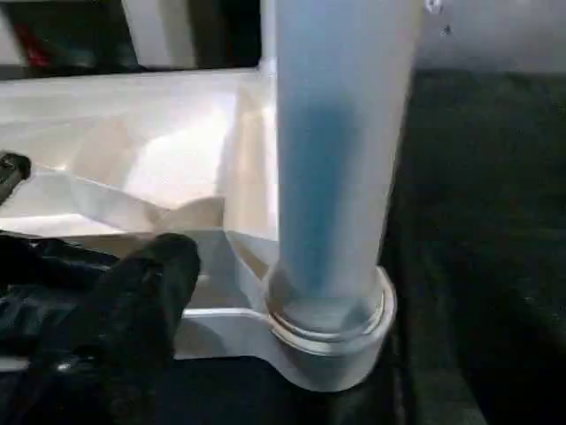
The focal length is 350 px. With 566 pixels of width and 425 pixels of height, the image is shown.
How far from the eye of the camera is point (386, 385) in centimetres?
17.3

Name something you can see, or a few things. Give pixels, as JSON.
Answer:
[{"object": "leg", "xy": [340, 134]}]

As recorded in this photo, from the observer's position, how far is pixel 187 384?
0.17 metres

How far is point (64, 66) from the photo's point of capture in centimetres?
70.1

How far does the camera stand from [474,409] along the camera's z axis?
0.531ft

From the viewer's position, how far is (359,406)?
0.17 m
